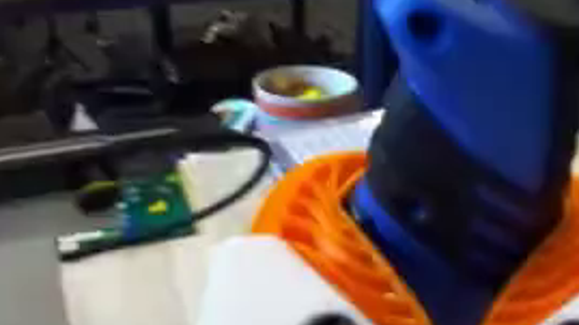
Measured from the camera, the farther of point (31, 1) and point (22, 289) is point (31, 1).
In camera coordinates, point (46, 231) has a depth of thirty-six centimetres.
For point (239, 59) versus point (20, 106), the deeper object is point (239, 59).
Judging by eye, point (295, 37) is three hundred twenty-eight centimetres from the camera.
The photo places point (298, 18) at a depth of three hundred thirty-four centimetres.
